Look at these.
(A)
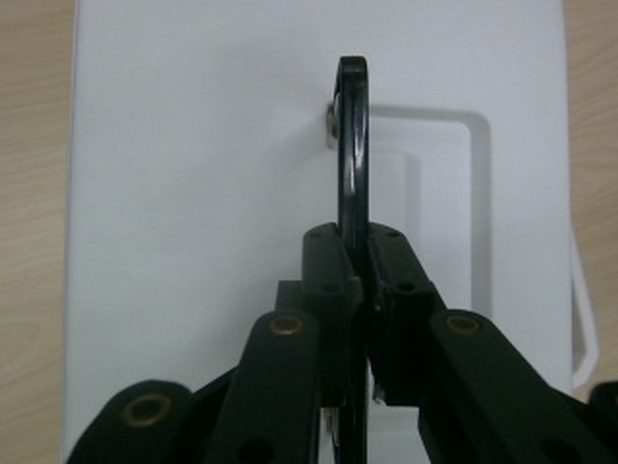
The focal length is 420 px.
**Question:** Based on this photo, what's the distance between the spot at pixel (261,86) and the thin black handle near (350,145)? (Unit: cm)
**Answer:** The Euclidean distance from the spot at pixel (261,86) to the thin black handle near (350,145) measures 7.1 centimeters.

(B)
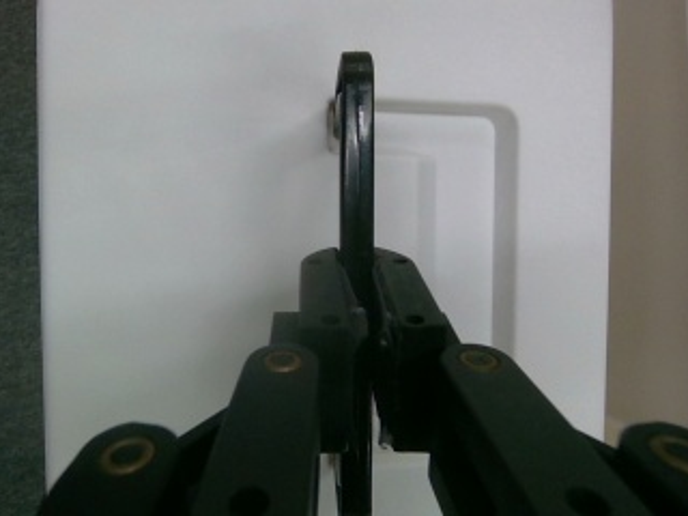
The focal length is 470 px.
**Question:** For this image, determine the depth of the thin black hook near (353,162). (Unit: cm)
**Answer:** The camera is separated from the thin black hook near (353,162) by 10.0 centimeters.

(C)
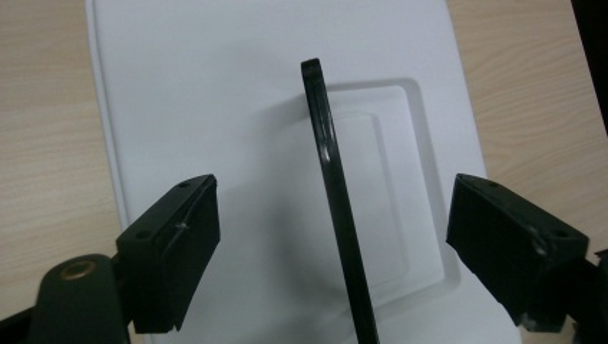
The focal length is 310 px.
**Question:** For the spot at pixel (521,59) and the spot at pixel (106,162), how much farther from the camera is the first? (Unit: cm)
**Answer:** From the viewpoint, the spot at pixel (521,59) is farther than the spot at pixel (106,162) by approximately 14.8 centimeters.

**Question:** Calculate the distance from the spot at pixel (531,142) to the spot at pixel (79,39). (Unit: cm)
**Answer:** A string stretched from the spot at pixel (531,142) to the spot at pixel (79,39) would measure 48.2 centimeters.

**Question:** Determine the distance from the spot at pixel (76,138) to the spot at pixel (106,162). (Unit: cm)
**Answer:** The straight-line distance between the spot at pixel (76,138) and the spot at pixel (106,162) is 2.7 centimeters.

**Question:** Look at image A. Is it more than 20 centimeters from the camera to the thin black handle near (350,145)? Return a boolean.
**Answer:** false

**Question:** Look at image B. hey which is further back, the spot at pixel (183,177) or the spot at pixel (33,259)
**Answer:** Of the spot at pixel (183,177) and the spot at pixel (33,259), the more distant from the viewpoint is the spot at pixel (33,259).

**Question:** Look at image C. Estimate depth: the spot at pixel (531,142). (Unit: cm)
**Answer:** The image puts the spot at pixel (531,142) at a depth of 38.3 centimeters.

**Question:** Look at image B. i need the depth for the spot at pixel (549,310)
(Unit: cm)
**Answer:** The camera is separated from the spot at pixel (549,310) by 18.2 centimeters.

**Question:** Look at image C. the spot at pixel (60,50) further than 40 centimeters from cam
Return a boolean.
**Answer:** false

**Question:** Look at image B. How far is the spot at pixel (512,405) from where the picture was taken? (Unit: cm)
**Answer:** Looking through the camera, the spot at pixel (512,405) is about 6.5 centimeters away.

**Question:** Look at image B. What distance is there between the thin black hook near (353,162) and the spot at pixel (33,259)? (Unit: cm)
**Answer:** The straight-line distance between the thin black hook near (353,162) and the spot at pixel (33,259) is 92.8 centimeters.

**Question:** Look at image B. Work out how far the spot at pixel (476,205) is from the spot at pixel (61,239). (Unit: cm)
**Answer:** Straight-line distance, the spot at pixel (476,205) to the spot at pixel (61,239): 14.9 centimeters.

